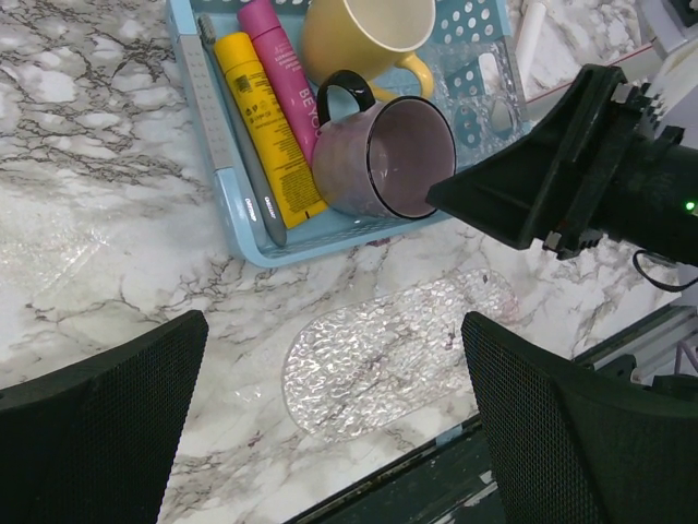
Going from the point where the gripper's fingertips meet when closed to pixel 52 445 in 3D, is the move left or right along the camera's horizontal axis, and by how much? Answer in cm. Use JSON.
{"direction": "left", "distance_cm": 4.6}

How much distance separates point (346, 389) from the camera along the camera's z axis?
1.259 feet

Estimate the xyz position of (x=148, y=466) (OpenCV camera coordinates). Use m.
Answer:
(-0.052, 0.051, 0.108)

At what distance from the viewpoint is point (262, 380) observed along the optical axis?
0.346 metres

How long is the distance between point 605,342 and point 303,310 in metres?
0.466

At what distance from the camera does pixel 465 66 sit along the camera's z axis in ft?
1.399

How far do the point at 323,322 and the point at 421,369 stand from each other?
4.78 inches

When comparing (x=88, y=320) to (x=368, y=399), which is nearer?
(x=88, y=320)

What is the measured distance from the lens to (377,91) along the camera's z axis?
1.199ft

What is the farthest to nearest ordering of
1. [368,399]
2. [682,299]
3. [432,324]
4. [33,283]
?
[682,299], [432,324], [368,399], [33,283]

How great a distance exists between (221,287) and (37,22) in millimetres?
213

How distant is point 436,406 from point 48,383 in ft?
1.313

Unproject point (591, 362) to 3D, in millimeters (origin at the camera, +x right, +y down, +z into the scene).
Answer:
(325, 130, 577)

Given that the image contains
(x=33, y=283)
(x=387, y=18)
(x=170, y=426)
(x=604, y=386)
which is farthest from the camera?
(x=387, y=18)

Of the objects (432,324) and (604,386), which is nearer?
(604,386)

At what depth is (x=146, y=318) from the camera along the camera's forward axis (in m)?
0.305

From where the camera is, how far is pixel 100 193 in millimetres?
294

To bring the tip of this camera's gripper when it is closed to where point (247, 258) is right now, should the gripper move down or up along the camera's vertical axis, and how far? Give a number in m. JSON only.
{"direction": "up", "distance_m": 0.024}

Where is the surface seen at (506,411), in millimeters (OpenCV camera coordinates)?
(39, 36, 107)

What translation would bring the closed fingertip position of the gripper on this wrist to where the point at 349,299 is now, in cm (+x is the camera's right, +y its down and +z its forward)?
(0.4, 1.1, 24.1)

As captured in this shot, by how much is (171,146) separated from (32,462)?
289mm

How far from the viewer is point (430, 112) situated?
32.2 cm

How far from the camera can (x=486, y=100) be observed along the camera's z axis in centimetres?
37.0

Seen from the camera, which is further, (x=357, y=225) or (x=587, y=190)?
(x=357, y=225)

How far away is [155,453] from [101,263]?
0.734ft

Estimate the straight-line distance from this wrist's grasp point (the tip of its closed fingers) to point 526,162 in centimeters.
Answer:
16.8

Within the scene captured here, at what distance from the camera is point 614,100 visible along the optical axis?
0.211 meters
